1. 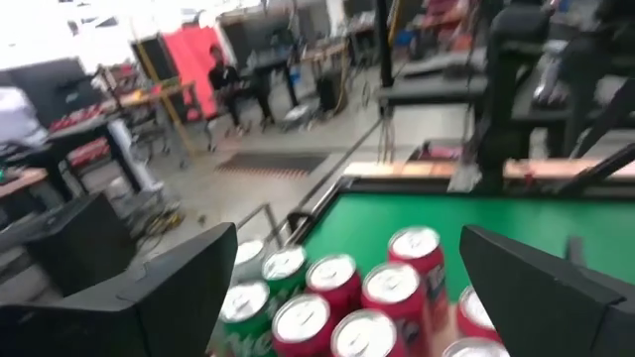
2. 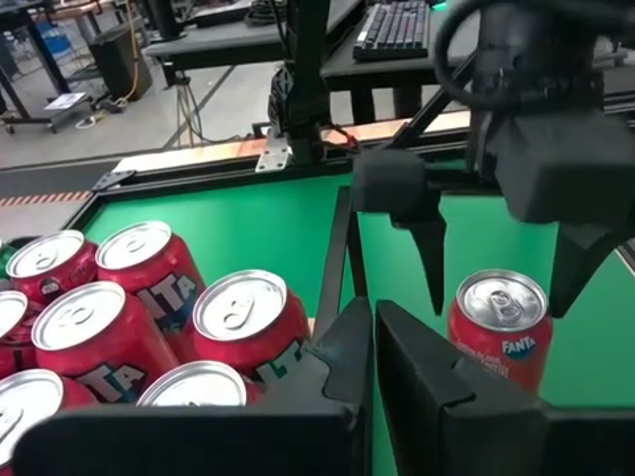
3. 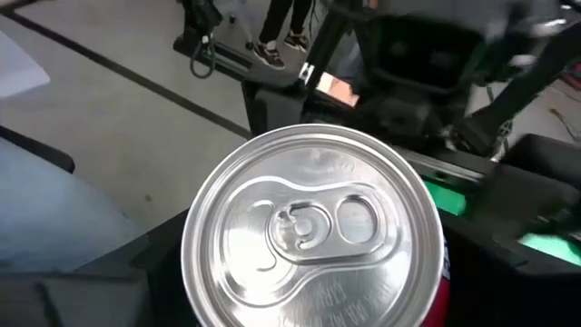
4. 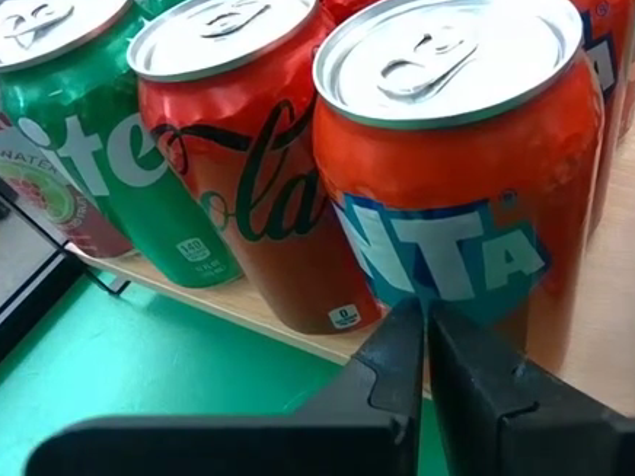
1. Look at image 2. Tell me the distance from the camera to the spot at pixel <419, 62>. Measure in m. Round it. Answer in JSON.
{"result_m": 0.9}
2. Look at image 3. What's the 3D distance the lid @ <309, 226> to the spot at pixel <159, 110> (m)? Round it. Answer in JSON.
{"result_m": 1.7}
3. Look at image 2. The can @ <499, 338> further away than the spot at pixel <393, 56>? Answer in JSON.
{"result": false}
